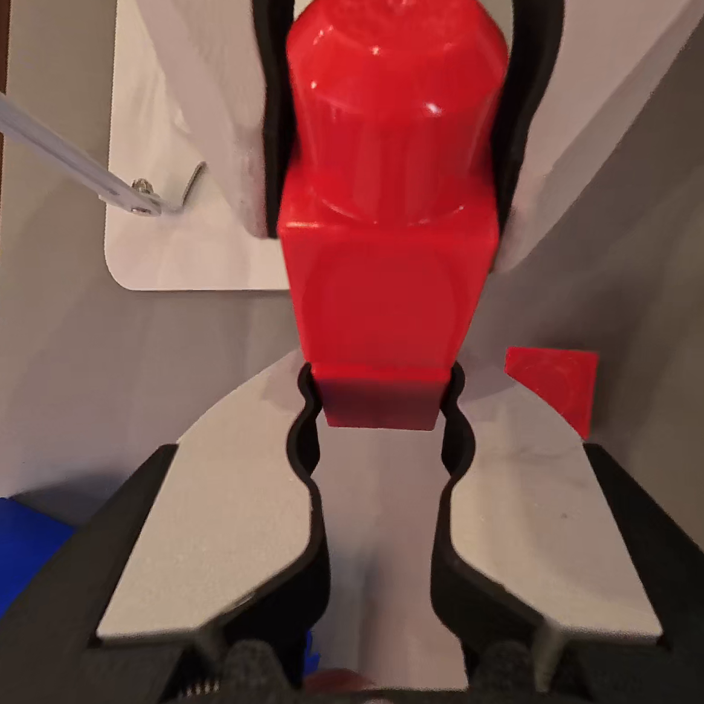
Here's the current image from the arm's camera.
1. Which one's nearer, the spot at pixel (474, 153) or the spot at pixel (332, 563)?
It looks like the spot at pixel (474, 153) is nearer.
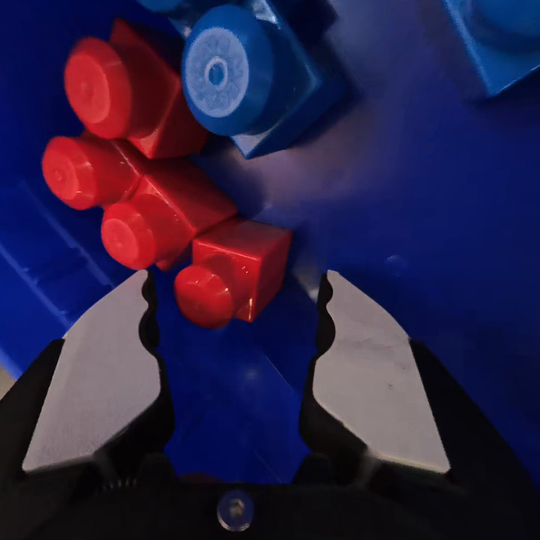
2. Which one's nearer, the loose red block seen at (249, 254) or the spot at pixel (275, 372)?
It looks like the loose red block seen at (249, 254) is nearer.
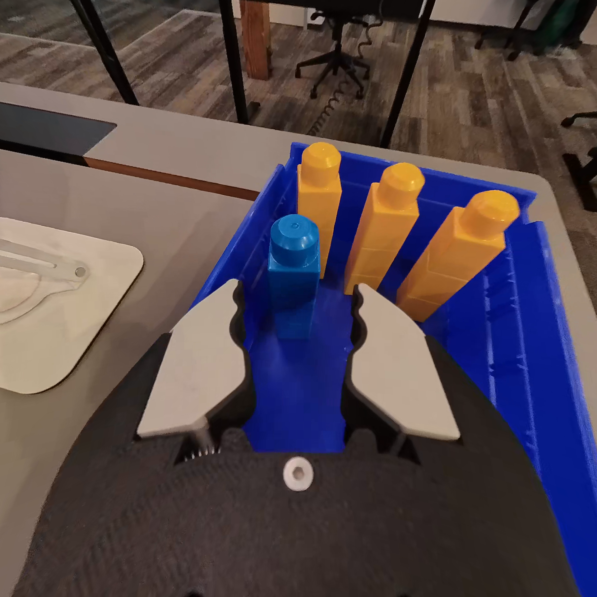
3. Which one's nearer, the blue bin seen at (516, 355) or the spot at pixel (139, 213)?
It looks like the blue bin seen at (516, 355) is nearer.
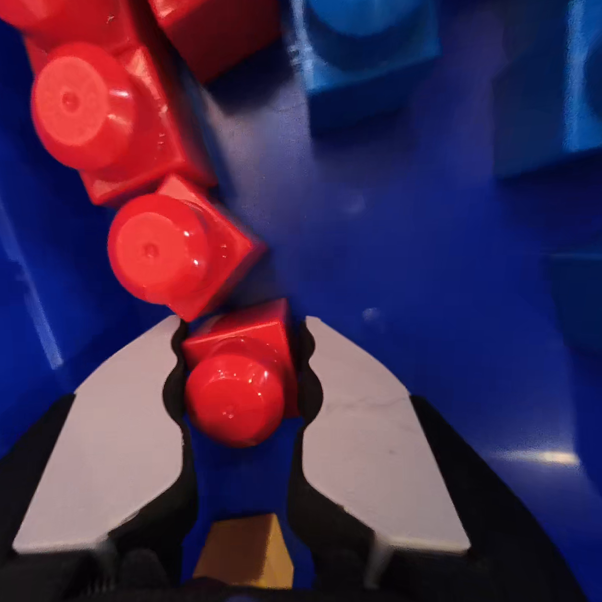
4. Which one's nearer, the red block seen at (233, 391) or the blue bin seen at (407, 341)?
It looks like the red block is nearer.
